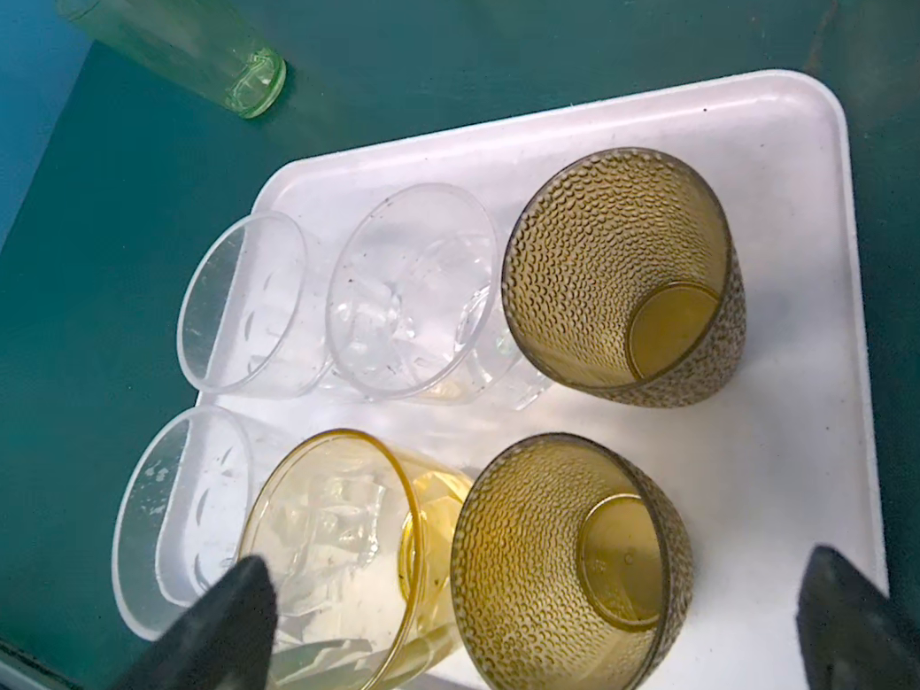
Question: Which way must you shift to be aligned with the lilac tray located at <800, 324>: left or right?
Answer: Right for the lilac tray located at <800, 324>.

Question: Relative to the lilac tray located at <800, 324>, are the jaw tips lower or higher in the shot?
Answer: The jaw tips are lower in the shot.

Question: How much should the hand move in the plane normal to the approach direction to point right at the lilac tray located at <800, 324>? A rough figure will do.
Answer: Shift 0.12 metres right and 0.05 metres down.

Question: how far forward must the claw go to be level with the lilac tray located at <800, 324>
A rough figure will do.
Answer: Looks like 0.15 metres.

